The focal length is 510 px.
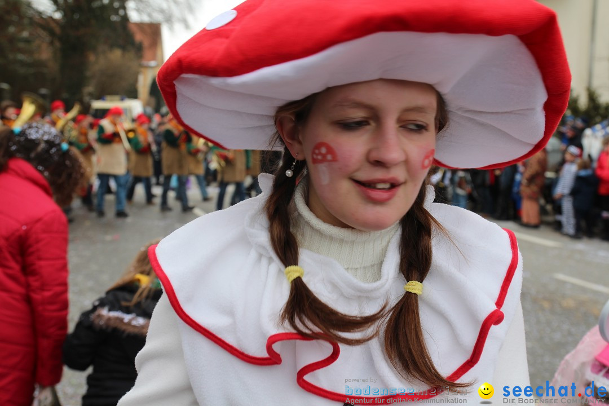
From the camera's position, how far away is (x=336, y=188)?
1177 mm

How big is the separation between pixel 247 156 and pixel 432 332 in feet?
25.8

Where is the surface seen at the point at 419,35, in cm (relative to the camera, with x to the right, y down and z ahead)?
(21, -31, 94)

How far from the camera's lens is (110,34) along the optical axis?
1903cm

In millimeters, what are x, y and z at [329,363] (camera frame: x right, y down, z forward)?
(57, 371, 1173)

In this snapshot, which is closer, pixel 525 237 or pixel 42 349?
pixel 42 349

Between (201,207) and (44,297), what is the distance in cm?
775

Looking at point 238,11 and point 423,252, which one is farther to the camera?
point 423,252

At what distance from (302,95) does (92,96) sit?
22.5 metres

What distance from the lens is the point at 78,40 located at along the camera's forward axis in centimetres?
1822

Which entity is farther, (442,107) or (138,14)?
(138,14)

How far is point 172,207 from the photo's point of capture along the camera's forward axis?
32.3ft

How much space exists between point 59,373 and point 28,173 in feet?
3.15

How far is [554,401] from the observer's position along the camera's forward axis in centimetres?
189

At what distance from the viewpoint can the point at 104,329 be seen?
2227 millimetres

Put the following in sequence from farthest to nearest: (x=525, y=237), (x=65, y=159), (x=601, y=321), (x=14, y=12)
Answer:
(x=14, y=12) → (x=525, y=237) → (x=65, y=159) → (x=601, y=321)

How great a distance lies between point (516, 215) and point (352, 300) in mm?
9204

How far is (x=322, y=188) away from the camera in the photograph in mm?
1209

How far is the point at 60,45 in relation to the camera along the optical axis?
60.8ft

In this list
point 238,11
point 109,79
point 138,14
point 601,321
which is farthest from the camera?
point 109,79

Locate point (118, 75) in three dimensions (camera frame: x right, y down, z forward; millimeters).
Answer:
(-9721, -6683, 26641)

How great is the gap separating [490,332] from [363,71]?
2.36 ft

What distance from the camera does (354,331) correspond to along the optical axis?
1.22 meters
